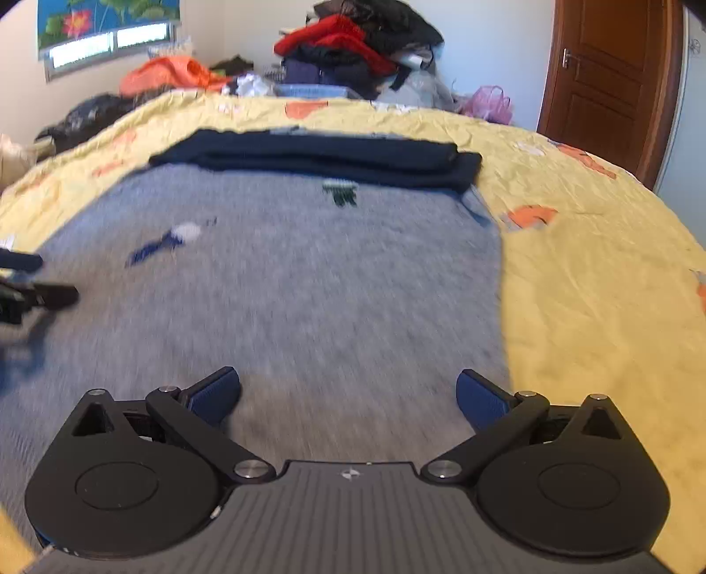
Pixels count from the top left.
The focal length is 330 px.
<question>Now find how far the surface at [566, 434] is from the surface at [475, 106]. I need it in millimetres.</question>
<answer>I'd say 2045 mm.</answer>
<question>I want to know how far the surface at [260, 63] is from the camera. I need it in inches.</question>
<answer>It's roughly 87.0 in from the lens.</answer>
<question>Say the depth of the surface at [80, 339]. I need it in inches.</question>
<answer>It's 5.9 in away.</answer>
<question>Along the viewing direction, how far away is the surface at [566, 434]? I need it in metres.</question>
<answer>Depth: 0.061 m.</answer>
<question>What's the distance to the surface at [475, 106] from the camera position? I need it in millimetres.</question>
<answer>The camera is 1603 mm from the surface at [475, 106].</answer>
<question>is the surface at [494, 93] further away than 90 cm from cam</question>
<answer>yep</answer>
